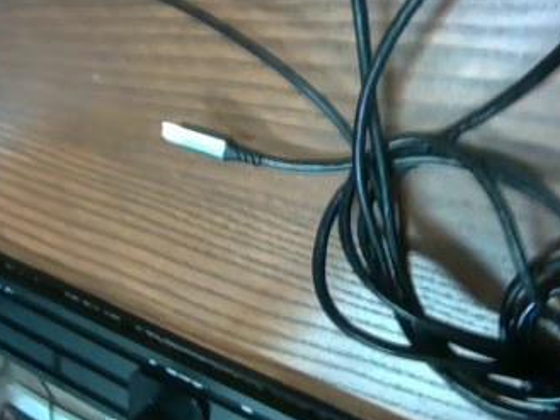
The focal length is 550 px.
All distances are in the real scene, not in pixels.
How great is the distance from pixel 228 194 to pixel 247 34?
2.74 inches

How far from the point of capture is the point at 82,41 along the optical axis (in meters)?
0.268

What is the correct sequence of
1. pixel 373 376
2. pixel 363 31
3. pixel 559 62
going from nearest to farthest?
pixel 559 62 < pixel 363 31 < pixel 373 376

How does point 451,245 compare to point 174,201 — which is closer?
point 451,245

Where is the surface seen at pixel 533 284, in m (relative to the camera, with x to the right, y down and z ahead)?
(0.089, 0.027, 0.193)

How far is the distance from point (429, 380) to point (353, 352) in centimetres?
3.5

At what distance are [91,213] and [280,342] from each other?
0.124 m

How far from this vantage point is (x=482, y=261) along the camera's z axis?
0.208 metres

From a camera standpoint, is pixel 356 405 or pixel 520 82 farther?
pixel 356 405

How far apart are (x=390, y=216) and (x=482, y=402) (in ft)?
0.251

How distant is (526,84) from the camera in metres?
0.184

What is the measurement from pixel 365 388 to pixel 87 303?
16.3 centimetres

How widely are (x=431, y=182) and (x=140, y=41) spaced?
0.143m

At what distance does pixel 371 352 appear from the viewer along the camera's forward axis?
240 mm

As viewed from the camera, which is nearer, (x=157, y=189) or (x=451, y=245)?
(x=451, y=245)

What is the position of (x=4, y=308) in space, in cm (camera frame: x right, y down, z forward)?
(-16.6, 6.0, 32.8)

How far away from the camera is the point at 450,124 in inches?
7.89

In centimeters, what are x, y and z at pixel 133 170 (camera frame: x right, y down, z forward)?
(-7.3, -1.9, 27.5)

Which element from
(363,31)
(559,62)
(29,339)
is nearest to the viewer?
(559,62)

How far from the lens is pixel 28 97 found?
0.968 ft

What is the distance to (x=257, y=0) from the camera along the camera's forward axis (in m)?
0.222

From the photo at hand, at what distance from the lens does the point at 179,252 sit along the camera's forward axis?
276 millimetres

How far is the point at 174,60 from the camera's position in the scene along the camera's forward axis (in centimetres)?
24.7
